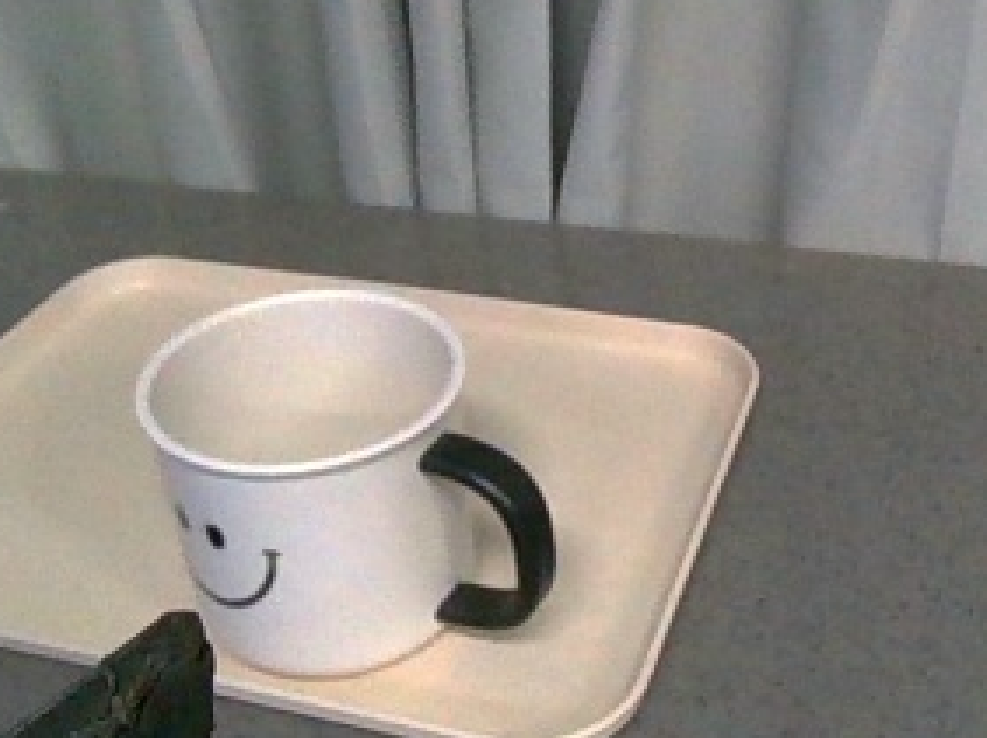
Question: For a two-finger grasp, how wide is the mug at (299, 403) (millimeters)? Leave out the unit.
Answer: 87

